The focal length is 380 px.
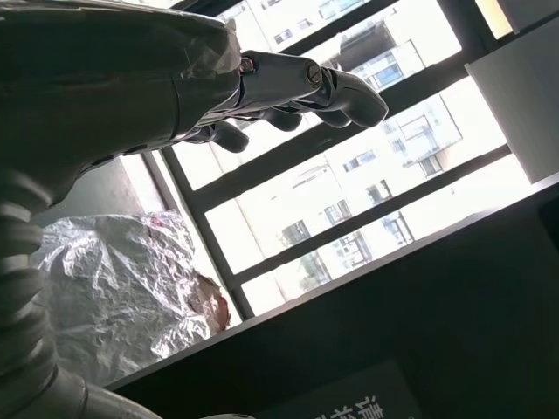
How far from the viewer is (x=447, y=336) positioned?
21.8cm

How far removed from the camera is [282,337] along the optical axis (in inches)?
9.37

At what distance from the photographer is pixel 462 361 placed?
0.216 meters

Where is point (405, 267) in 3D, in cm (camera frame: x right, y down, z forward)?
(7.6, 3.5, 22.4)

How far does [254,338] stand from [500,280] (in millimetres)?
154

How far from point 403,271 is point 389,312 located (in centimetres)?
2.7

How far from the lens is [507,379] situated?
211 mm

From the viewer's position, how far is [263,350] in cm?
24.1

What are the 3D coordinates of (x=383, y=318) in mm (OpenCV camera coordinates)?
(63, 66, 225)

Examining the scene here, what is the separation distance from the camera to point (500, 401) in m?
0.211

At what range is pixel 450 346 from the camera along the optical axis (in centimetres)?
21.7

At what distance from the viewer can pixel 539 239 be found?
0.690 ft

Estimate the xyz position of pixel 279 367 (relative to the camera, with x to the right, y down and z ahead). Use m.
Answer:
(0.000, 0.100, 0.238)

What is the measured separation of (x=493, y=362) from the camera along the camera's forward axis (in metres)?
0.213

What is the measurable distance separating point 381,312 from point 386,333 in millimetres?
13

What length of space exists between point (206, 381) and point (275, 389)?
4.7 centimetres

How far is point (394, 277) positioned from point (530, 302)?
0.078 m

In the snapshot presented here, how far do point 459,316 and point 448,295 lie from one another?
0.045ft
